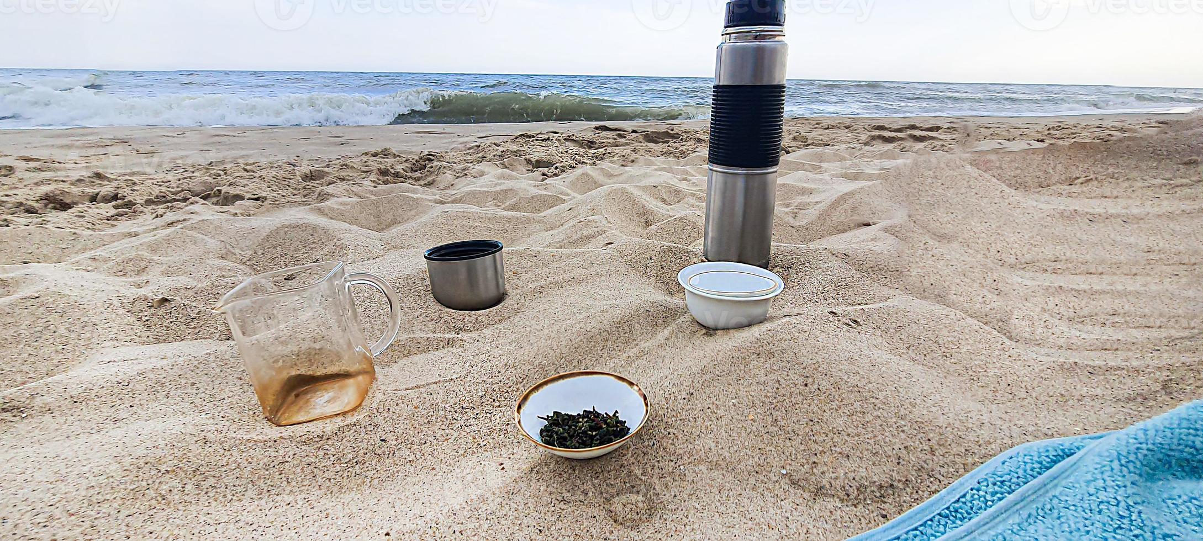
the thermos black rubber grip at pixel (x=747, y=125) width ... 2.7 in
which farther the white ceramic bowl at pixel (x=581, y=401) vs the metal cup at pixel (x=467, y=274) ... the metal cup
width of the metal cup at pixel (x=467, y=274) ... 2.9 in
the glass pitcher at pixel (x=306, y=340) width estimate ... 4.4 in
